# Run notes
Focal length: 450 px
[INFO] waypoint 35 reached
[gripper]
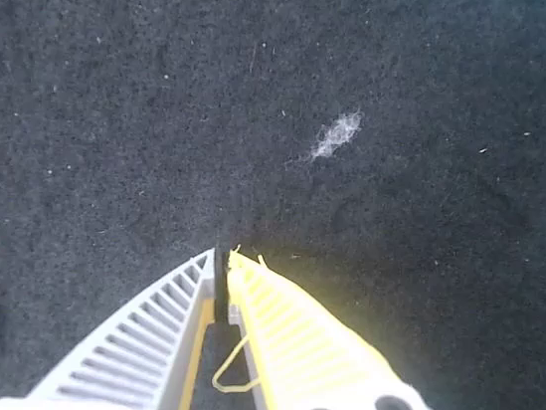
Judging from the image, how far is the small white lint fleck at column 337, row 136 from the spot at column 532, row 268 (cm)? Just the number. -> 6.9
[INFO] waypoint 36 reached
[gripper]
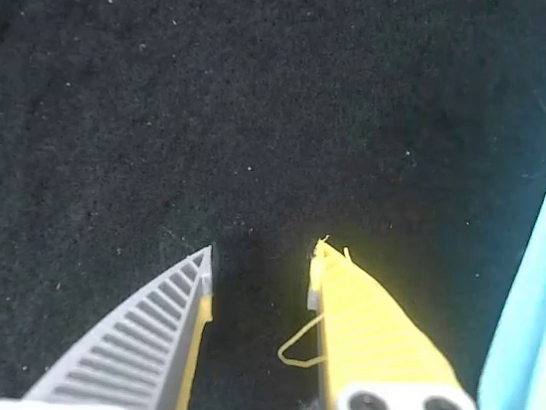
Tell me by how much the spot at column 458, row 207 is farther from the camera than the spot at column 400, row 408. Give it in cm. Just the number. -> 7.6
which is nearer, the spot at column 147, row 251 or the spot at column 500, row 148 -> spot at column 147, row 251
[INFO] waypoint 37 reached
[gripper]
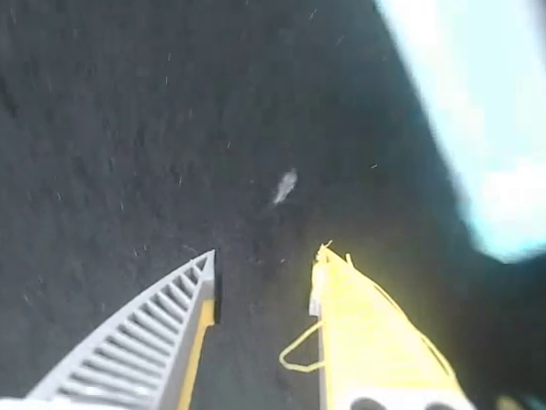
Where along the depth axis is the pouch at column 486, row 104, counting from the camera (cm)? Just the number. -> 20.9
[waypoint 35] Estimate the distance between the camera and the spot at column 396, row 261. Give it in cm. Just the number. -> 13.6
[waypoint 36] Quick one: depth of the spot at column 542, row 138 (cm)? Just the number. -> 15.6
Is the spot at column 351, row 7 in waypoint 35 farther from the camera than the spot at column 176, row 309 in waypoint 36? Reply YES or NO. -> YES
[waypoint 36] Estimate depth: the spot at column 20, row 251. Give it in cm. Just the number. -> 12.8
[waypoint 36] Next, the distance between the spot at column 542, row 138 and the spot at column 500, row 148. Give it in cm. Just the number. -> 1.7
